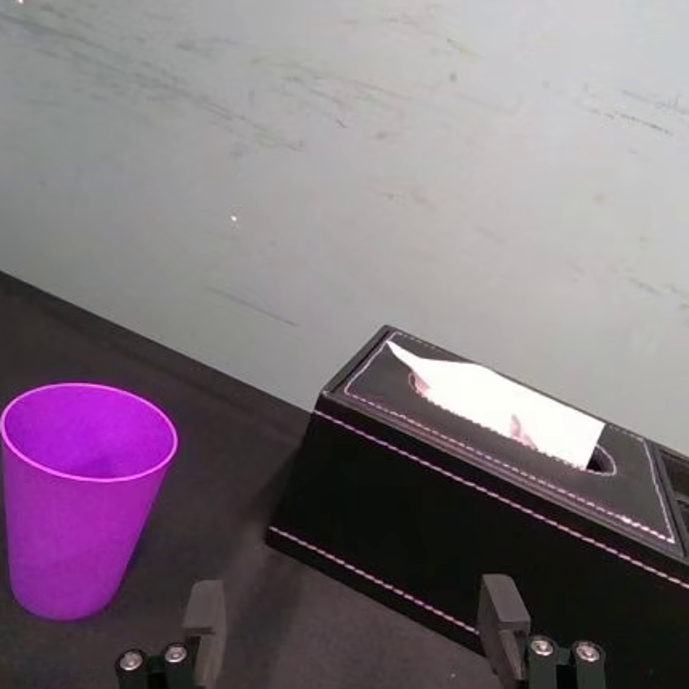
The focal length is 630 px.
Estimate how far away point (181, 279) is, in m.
0.75
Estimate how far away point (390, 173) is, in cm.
63.1
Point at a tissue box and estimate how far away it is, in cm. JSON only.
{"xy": [515, 531], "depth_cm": 27.9}
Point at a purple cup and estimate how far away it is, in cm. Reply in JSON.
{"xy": [85, 499], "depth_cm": 21.4}
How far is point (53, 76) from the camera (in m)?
0.71
